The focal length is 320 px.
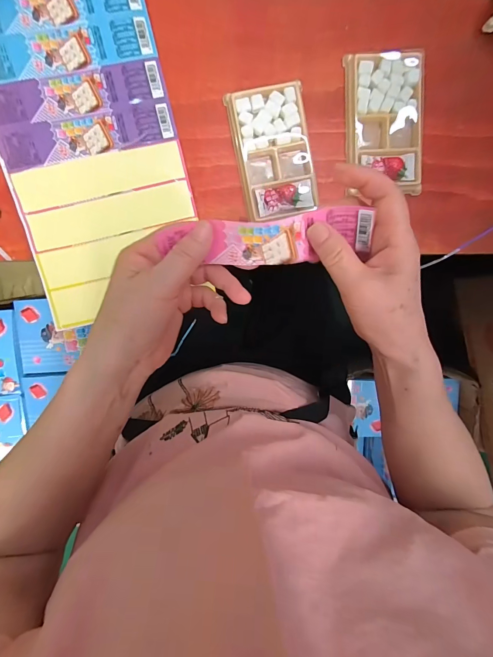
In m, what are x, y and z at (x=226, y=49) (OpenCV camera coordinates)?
(-0.020, -0.284, 0.323)

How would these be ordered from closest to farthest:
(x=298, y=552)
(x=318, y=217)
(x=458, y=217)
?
1. (x=298, y=552)
2. (x=318, y=217)
3. (x=458, y=217)

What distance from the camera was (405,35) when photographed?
0.325 meters

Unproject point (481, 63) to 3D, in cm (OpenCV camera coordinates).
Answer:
(24.4, -27.6, 33.0)

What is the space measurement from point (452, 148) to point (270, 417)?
347 mm

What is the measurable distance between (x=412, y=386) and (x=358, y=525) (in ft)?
0.381

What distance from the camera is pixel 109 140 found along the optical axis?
1.049 ft

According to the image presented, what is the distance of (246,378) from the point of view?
37.7 cm

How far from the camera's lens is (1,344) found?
61.2cm

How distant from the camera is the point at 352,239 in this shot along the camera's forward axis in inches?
9.80

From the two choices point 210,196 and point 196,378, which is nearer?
point 210,196

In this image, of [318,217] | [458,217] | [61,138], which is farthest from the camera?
[458,217]

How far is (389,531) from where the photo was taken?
8.48 inches

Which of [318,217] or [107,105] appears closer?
[318,217]

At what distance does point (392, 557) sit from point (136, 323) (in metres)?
0.221

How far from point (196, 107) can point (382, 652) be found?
43.9cm

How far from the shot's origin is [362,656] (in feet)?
0.494

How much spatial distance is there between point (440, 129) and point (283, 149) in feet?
0.562

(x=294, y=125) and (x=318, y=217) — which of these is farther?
(x=294, y=125)

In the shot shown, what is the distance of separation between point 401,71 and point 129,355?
1.246ft

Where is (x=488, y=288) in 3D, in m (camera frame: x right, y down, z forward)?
(0.487, -0.080, 0.637)

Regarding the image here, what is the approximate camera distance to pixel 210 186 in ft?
1.109

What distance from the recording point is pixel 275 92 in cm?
31.9
